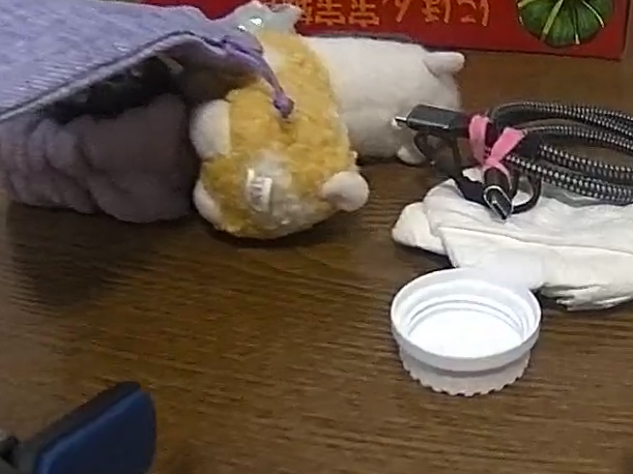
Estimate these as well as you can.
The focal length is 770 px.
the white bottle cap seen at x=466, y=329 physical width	4.0 cm
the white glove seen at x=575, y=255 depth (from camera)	23.6 cm
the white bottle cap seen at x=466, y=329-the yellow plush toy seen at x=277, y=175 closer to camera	the white bottle cap
